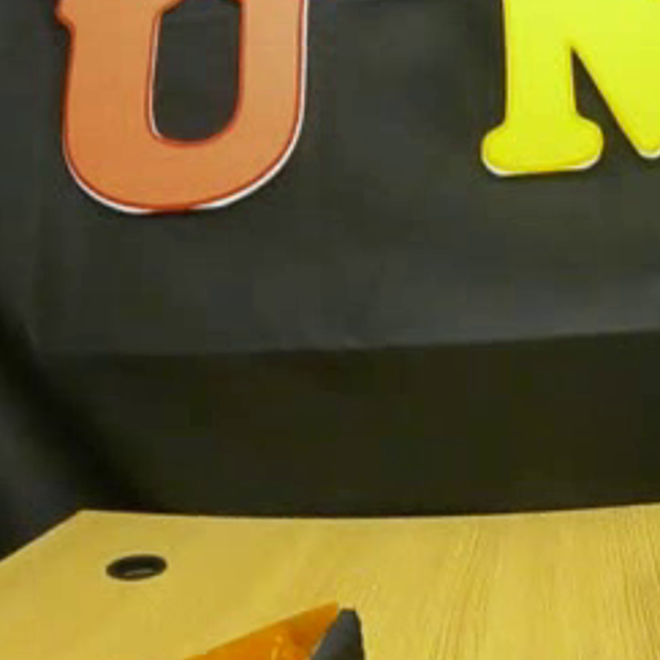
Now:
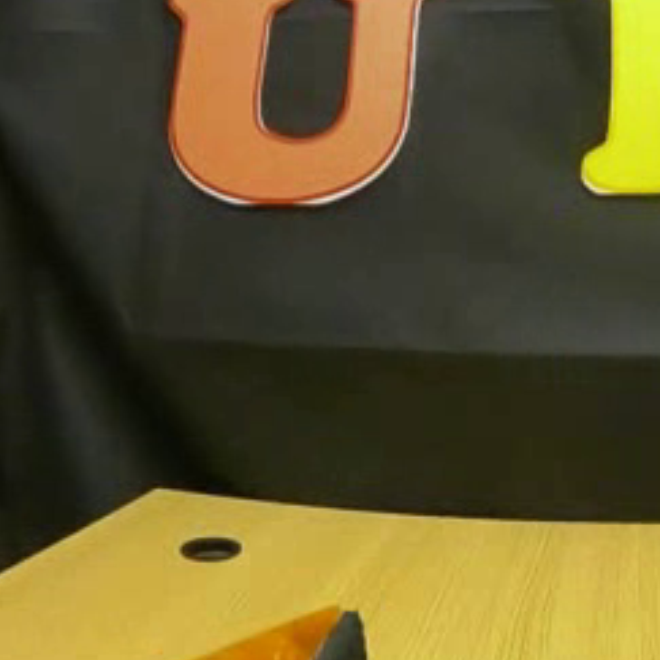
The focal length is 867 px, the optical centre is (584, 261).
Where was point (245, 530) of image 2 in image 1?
[171, 546]
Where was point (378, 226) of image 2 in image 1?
[280, 225]
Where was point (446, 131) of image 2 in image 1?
[342, 123]
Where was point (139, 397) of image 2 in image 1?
[56, 419]
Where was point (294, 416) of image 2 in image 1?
[212, 425]
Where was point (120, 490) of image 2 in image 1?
[45, 515]
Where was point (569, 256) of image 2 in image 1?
[475, 241]
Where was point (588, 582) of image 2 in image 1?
[522, 573]
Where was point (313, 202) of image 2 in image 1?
[212, 205]
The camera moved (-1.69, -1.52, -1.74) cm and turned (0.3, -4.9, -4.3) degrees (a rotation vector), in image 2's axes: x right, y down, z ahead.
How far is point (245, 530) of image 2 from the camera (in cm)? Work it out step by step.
Match in image 1: (171, 546)
Lens distortion: too large to triangulate
Depth by eye ~ 69.5 cm
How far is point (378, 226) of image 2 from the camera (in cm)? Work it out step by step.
Match in image 1: (280, 225)
Lens distortion: too large to triangulate
Depth by eye ~ 80.9 cm
